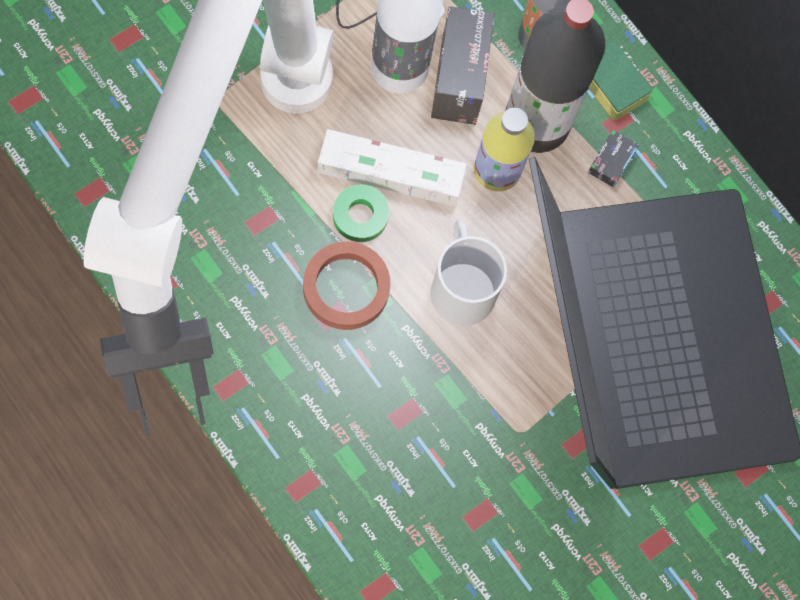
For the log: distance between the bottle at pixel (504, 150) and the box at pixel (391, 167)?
0.16 m

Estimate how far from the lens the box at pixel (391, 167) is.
2.02 m

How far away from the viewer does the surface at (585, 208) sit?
2.06 m

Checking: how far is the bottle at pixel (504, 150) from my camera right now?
1.95 m

